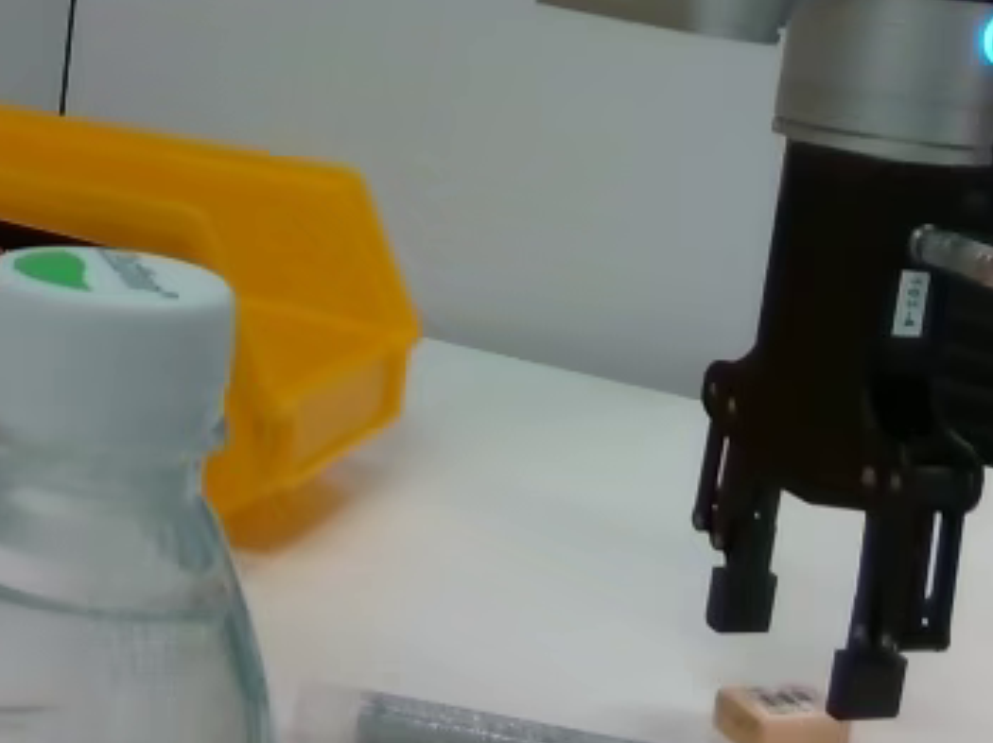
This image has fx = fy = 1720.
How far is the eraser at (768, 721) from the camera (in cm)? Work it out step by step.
Physical size ≈ 3.6 cm
Endpoints: (716, 721), (846, 721)
Size in pixels = 846 − 716 = 130 px
Distance = focal length × physical size / size in pixels = 1720 × 3.6 / 130 = 47.6 cm
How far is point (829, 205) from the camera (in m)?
0.437
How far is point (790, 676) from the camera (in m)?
0.544
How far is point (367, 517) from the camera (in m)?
0.642
